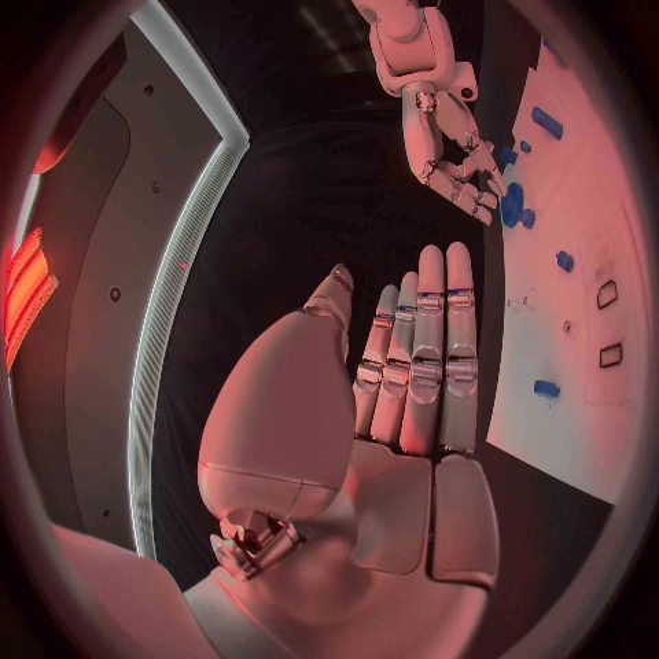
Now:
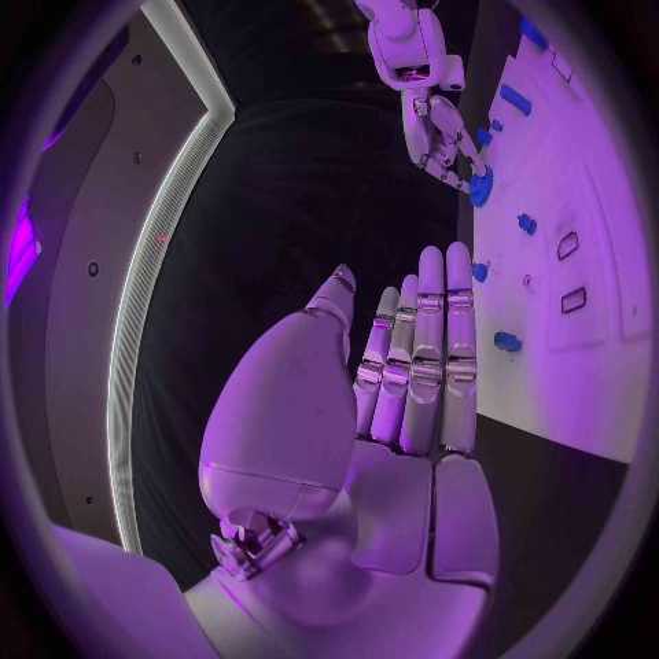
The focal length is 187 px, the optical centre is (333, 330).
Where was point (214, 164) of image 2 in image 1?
[231, 191]
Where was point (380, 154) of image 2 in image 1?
[397, 174]
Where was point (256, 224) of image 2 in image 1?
[275, 252]
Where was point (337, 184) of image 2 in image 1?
[355, 208]
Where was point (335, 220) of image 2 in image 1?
[356, 246]
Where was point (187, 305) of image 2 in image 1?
[208, 333]
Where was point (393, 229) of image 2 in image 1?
[415, 253]
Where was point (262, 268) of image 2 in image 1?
[283, 297]
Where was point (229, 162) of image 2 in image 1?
[246, 189]
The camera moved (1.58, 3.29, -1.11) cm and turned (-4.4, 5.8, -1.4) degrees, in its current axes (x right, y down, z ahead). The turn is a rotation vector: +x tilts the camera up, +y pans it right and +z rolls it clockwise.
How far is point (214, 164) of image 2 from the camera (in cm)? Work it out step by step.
Same point in image 1: (231, 191)
Lens distortion: too large to triangulate
Depth ≈ 87.5 cm
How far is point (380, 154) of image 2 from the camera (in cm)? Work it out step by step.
Same point in image 1: (397, 174)
Lens distortion: too large to triangulate
Depth ≈ 64.7 cm
